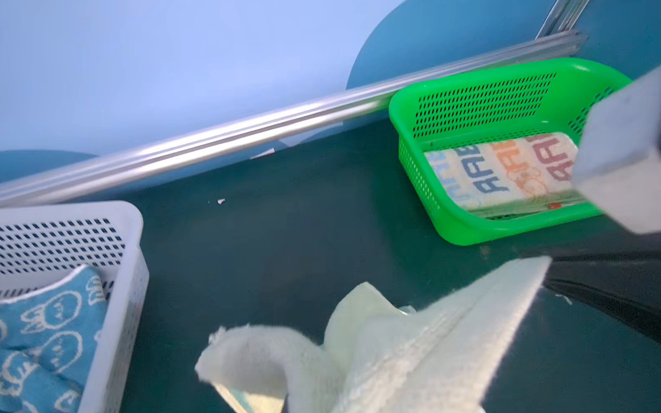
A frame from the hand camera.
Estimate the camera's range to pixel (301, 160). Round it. Somewhere near 48 centimetres.
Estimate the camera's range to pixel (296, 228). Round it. Somewhere near 41 centimetres.
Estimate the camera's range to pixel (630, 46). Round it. Somewhere near 50 centimetres.
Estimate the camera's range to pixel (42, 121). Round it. Somewhere near 33 centimetres.
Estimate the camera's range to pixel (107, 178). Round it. Somewhere near 37 centimetres.
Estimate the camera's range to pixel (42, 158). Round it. Somewhere near 36 centimetres.
